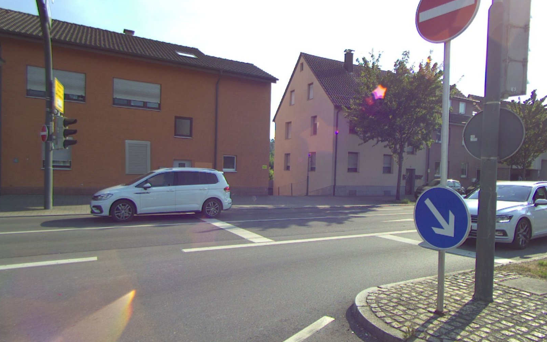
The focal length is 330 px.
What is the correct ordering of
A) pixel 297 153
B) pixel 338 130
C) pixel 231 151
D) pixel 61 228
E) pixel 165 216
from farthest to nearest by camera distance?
pixel 297 153 → pixel 338 130 → pixel 231 151 → pixel 165 216 → pixel 61 228

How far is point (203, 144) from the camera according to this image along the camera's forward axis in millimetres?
19288

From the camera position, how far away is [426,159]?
89.1 ft

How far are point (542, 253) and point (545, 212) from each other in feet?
5.41

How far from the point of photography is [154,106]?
59.5 feet

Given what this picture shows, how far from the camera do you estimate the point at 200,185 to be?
1131cm

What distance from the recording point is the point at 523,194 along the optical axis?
7.84 m

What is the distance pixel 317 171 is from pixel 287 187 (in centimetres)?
472

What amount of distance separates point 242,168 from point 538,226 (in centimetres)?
1517

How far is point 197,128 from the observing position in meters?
19.1

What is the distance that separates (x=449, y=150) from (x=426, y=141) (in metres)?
7.46

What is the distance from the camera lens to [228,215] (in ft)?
39.2

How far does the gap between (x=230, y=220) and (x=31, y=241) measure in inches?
207

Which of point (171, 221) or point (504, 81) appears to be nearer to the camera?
point (504, 81)

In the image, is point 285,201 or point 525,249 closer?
point 525,249

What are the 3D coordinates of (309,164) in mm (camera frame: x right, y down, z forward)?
(2811, -508, 26004)

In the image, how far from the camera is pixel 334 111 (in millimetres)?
23121

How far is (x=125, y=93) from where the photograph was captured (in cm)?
1735

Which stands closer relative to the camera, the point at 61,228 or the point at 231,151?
the point at 61,228

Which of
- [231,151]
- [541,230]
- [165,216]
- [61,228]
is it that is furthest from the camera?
[231,151]

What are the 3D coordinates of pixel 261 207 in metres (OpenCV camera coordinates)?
(-0.54, 1.60, 15.11)

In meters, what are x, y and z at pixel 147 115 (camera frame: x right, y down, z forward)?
(-6.63, -2.78, 17.78)

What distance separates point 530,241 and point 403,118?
48.3ft
